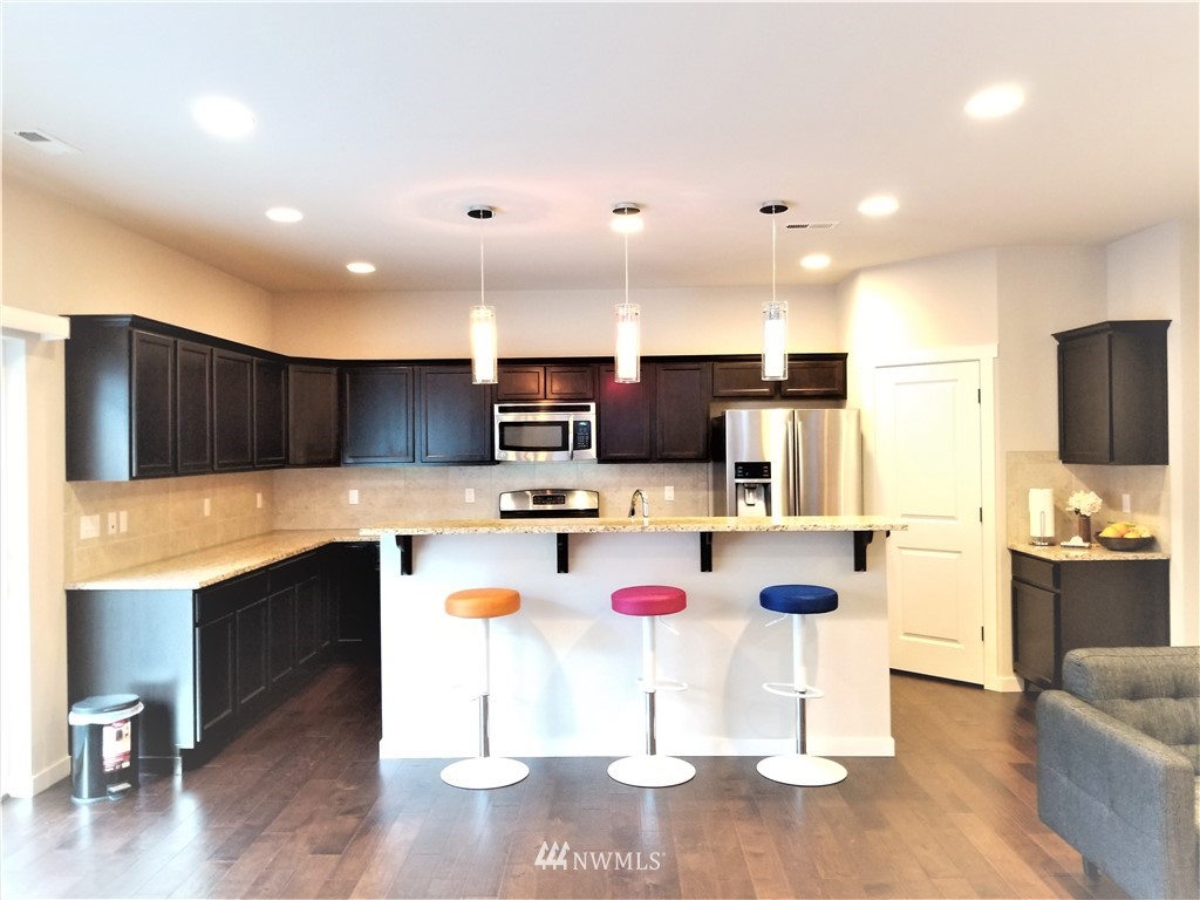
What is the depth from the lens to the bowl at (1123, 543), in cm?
511.2
